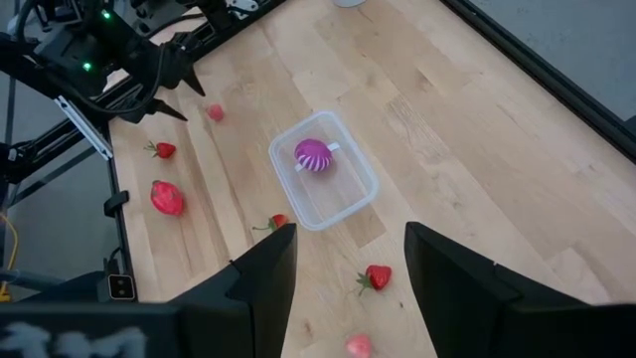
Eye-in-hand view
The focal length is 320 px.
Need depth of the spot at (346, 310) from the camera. About 17.0 inches.
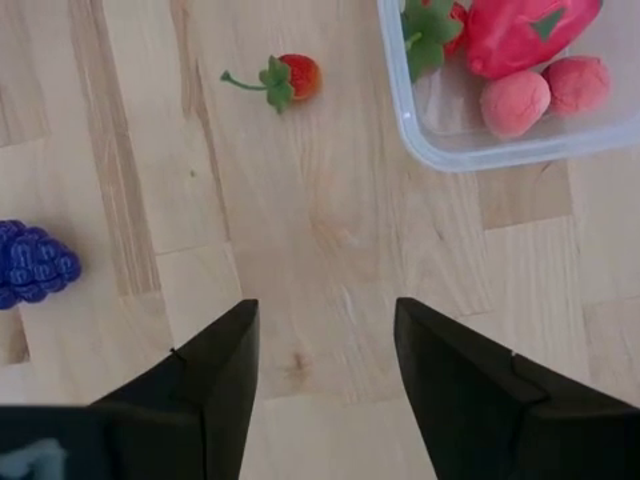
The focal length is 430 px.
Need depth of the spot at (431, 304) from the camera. About 9.8 inches.
